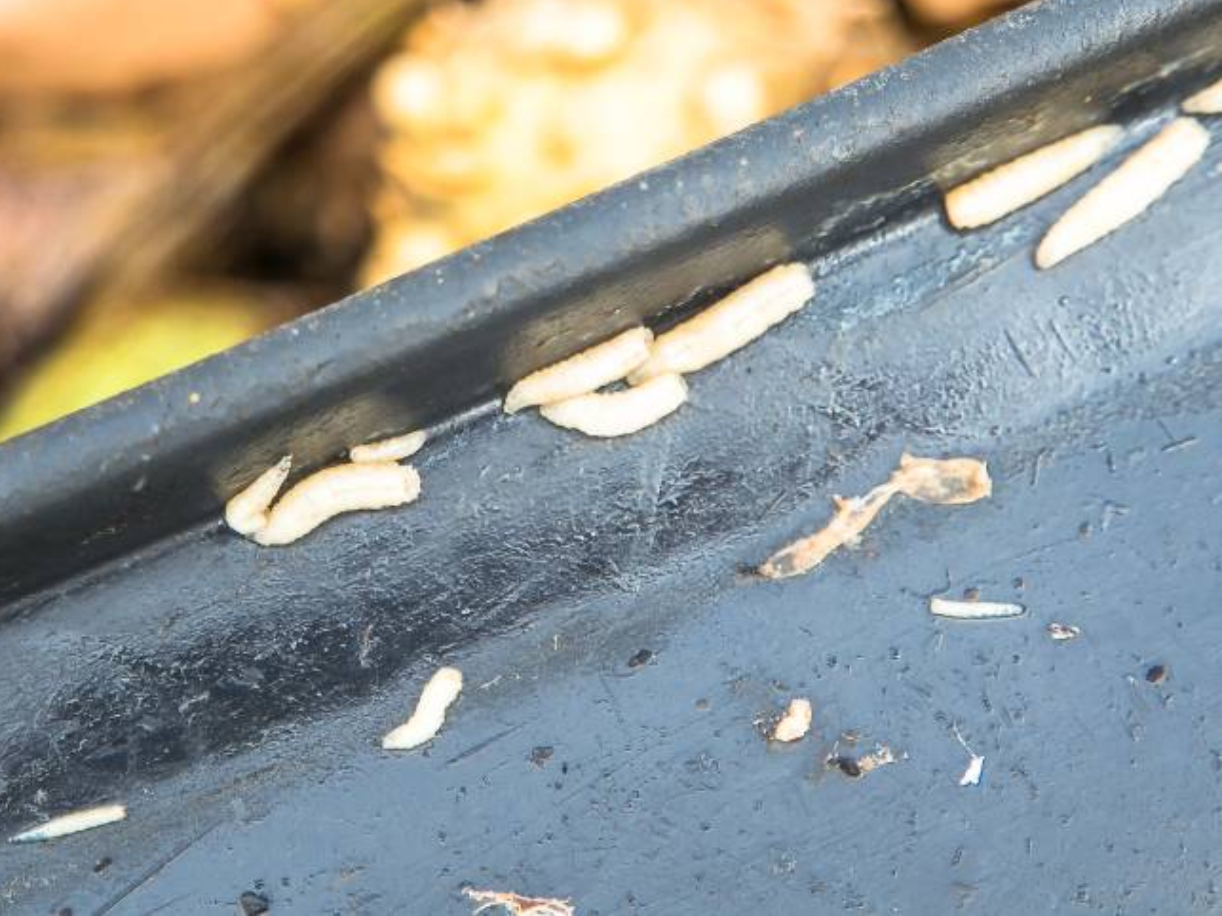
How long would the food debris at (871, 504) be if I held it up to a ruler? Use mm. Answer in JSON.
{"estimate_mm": 13}
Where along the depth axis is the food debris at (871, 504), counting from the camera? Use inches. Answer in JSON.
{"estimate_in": 5.4}
